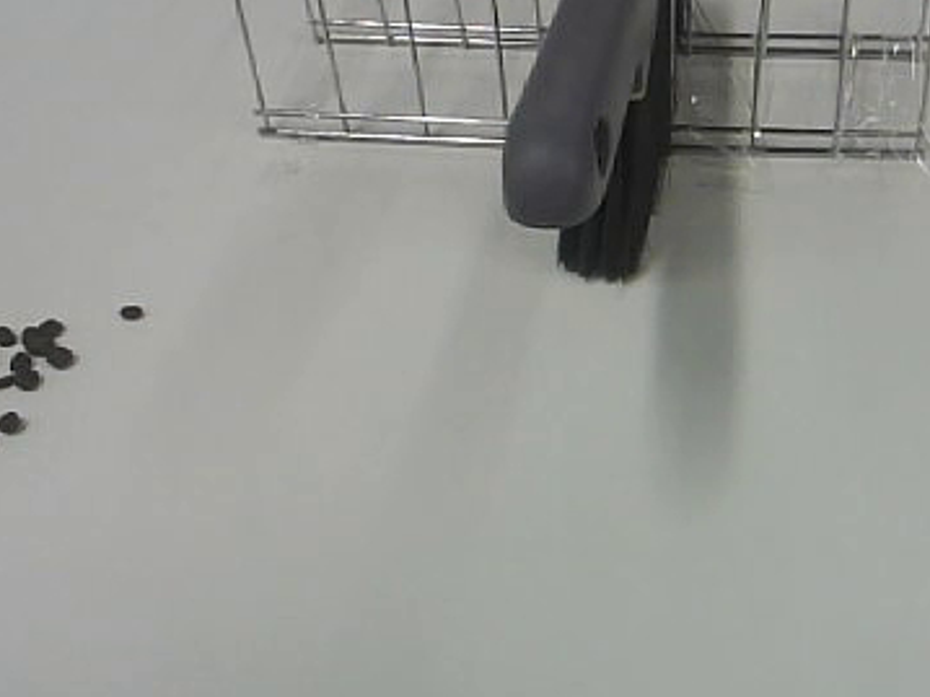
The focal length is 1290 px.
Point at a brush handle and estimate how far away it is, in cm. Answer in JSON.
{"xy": [594, 47], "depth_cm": 37.3}
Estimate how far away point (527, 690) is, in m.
0.398
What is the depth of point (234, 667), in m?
0.406
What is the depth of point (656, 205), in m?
0.551
